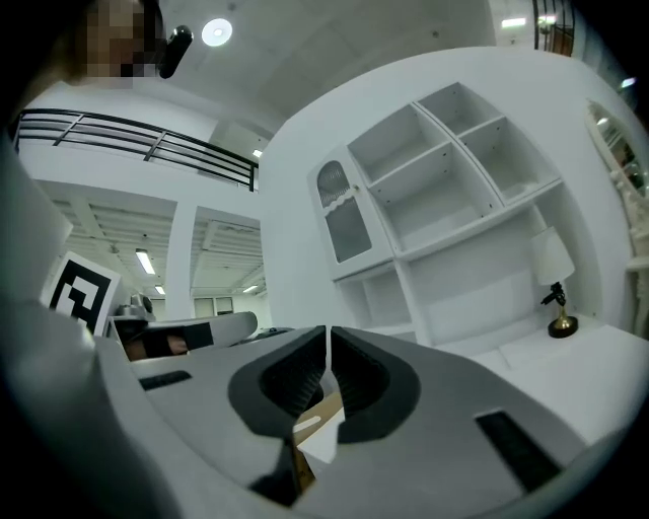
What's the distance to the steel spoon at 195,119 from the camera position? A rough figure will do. I can't spot any steel spoon.
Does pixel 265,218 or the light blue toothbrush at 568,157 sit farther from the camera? This photo doesn't show any light blue toothbrush.
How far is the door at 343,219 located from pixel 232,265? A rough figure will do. They're about 3.4 m apart.
